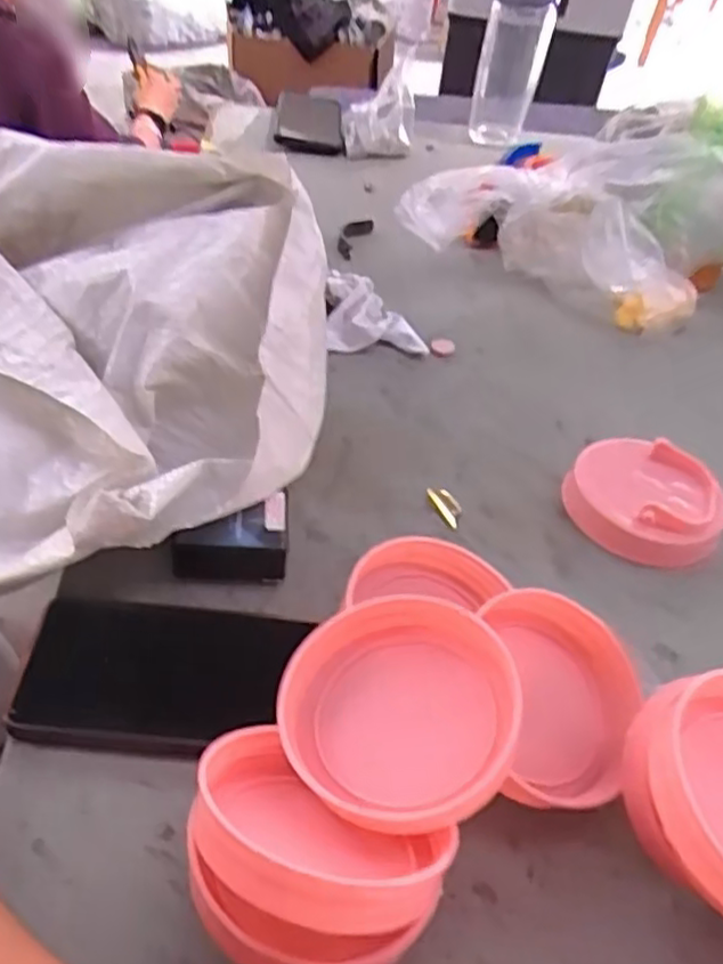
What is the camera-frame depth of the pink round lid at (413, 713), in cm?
31.8
